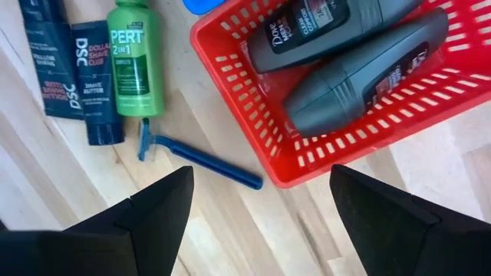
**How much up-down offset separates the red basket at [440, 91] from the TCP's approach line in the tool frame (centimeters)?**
up: 2.9

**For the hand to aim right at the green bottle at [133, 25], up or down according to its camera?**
up

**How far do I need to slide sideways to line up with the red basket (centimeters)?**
right: 10.6

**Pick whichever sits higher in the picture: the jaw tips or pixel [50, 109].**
pixel [50, 109]

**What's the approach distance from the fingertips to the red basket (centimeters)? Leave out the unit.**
5.1

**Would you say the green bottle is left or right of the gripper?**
left

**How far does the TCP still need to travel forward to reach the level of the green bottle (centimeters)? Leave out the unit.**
9.8

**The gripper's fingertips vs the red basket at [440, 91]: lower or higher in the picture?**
lower

